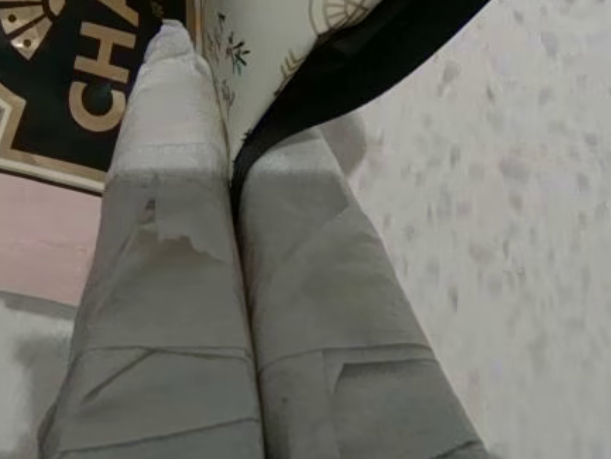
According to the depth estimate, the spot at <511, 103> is 18 cm from the camera.
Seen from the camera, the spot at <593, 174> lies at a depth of 18 cm.
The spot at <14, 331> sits 18 cm from the camera.
